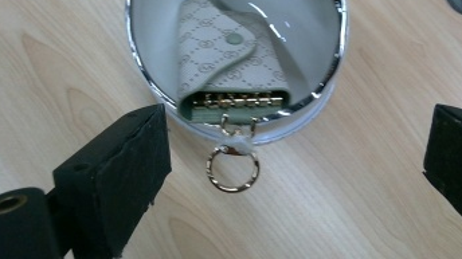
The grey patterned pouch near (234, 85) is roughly 5.8 cm across.
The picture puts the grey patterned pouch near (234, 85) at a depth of 15.6 cm.
